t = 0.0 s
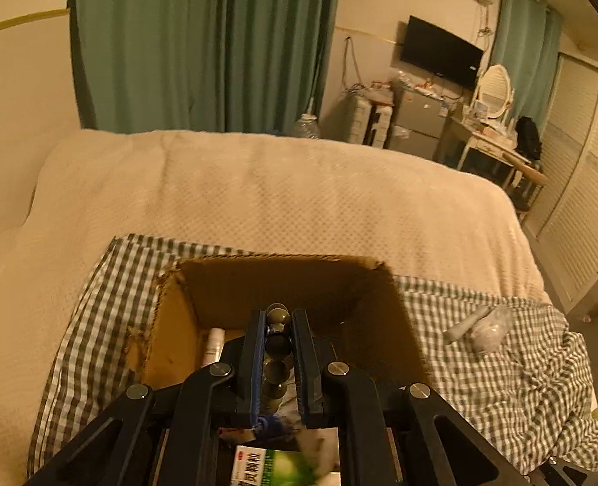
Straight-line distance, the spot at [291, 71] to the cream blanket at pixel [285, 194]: one hundred eighty-three centimetres.
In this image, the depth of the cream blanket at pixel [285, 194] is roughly forty-seven centimetres.
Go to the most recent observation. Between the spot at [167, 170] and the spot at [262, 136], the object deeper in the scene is the spot at [262, 136].
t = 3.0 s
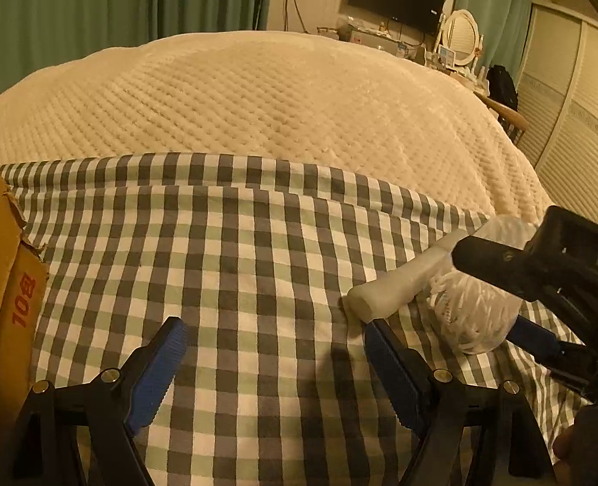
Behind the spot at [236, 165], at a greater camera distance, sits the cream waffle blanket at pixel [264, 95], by four centimetres.
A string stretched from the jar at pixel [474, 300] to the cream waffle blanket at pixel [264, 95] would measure twenty-one centimetres.
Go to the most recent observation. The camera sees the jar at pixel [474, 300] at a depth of twelve centimetres.
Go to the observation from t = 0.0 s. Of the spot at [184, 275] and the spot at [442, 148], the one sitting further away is the spot at [442, 148].
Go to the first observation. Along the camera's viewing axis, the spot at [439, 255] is forty-six centimetres out.
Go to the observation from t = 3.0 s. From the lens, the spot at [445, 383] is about six centimetres away.
